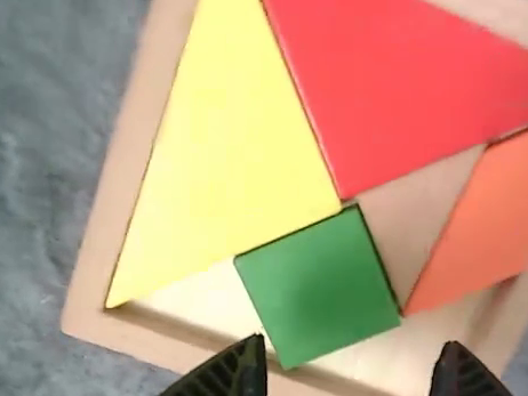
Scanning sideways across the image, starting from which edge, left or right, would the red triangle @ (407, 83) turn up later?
left
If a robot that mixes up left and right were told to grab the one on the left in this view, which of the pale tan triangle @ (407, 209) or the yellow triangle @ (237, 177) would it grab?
the pale tan triangle
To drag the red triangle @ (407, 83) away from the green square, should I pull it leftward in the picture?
no
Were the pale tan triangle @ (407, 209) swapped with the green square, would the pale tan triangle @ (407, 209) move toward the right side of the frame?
no
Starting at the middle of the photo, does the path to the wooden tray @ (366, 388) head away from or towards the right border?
towards
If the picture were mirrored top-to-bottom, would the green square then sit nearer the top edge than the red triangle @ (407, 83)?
yes
